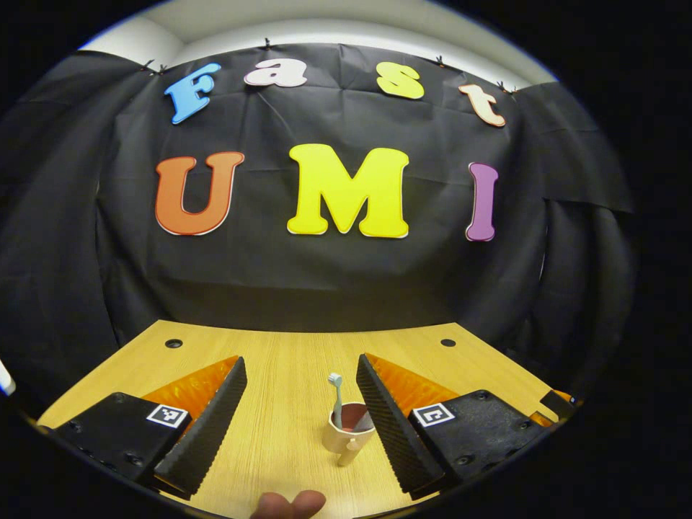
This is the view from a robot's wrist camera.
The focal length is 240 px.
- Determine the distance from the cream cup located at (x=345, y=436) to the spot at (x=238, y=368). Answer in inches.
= 8.7
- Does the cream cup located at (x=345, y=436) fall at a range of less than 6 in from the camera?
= no
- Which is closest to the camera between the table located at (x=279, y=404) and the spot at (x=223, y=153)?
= table located at (x=279, y=404)
